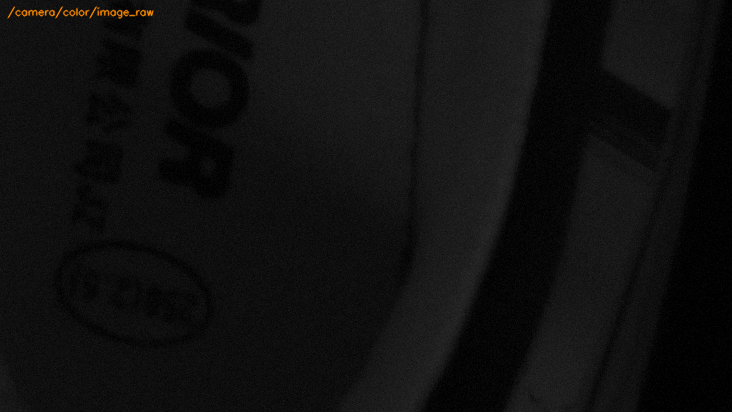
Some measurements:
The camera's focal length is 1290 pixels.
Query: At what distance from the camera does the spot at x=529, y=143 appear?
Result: ~0.11 metres
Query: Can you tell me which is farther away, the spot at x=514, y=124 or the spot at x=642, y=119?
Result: the spot at x=642, y=119
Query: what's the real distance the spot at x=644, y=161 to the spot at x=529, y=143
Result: ~0.15 metres
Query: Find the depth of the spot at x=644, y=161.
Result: ~0.26 metres
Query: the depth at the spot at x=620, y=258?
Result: ~0.25 metres
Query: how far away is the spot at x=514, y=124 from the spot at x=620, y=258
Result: ~0.15 metres
